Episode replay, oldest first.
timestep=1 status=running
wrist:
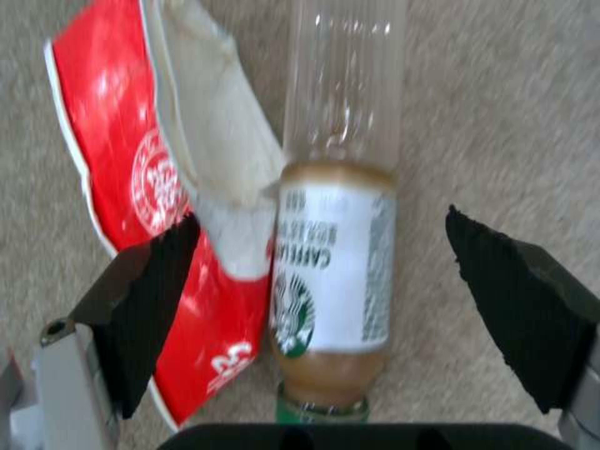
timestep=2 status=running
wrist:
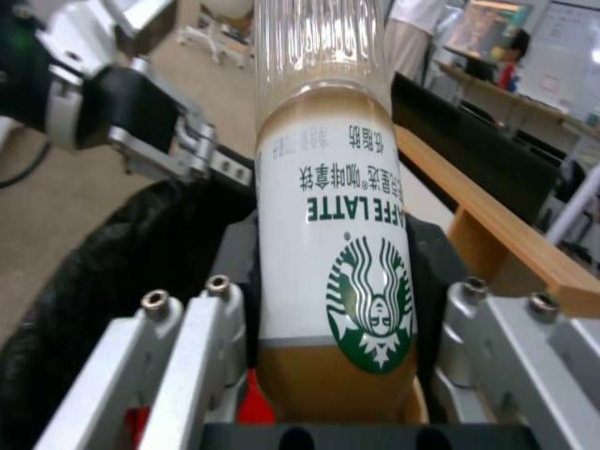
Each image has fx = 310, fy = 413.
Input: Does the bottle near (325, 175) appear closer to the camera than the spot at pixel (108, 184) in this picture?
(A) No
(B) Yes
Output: B
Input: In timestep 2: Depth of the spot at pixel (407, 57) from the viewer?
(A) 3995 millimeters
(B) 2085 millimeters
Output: B
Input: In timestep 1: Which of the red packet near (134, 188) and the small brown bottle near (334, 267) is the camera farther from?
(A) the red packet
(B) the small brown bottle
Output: A
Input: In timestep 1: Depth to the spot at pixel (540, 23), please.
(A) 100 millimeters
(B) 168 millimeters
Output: B
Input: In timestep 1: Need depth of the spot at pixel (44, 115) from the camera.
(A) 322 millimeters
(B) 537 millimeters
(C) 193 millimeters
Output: C
